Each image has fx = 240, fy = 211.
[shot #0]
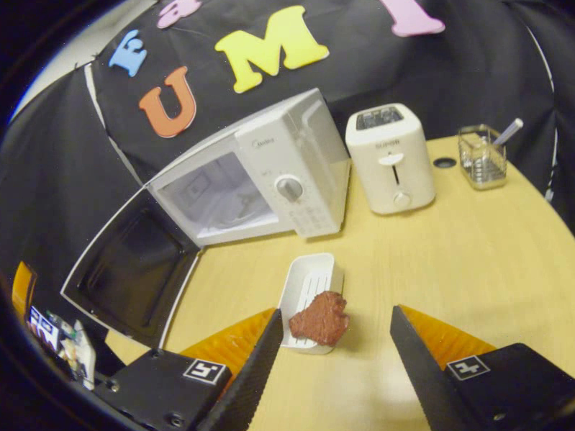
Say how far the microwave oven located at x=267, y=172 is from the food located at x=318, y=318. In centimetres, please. 24.7 cm
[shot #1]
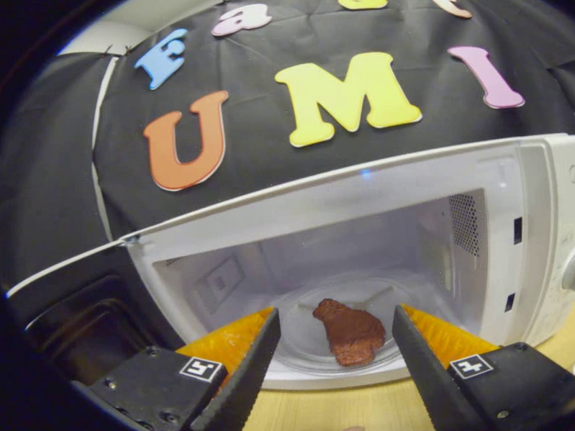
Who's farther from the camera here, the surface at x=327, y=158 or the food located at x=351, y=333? the surface at x=327, y=158
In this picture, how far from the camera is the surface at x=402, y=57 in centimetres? 49.7 cm
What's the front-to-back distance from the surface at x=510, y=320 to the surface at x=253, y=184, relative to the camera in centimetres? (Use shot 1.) 49.8 cm
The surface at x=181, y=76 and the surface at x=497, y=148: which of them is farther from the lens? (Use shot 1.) the surface at x=181, y=76
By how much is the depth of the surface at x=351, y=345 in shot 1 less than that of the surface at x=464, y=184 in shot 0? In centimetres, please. 15.3 cm
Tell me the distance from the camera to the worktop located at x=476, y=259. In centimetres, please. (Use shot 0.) 23.5 cm
